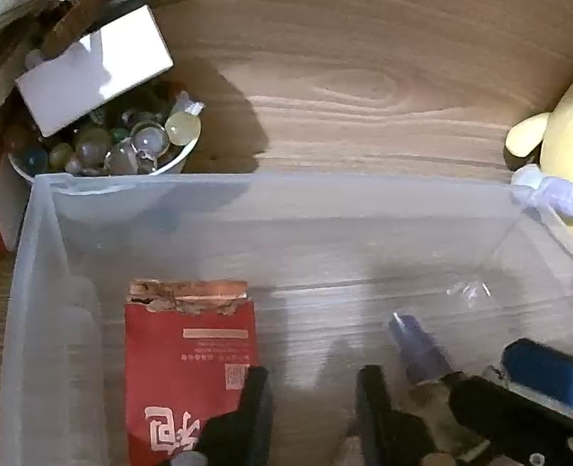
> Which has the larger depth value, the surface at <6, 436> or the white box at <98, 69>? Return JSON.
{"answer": "white box at <98, 69>"}
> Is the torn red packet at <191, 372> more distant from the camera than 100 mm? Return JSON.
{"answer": true}
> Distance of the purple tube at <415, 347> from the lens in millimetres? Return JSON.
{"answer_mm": 198}
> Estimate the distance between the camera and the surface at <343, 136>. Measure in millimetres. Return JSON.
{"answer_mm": 333}
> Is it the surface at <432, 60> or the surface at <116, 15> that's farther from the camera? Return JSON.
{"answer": "surface at <432, 60>"}
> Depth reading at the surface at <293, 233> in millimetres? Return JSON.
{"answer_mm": 204}
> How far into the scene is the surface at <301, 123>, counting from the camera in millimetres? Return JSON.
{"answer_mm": 316}
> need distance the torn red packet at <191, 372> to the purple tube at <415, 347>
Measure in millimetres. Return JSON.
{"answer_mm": 106}
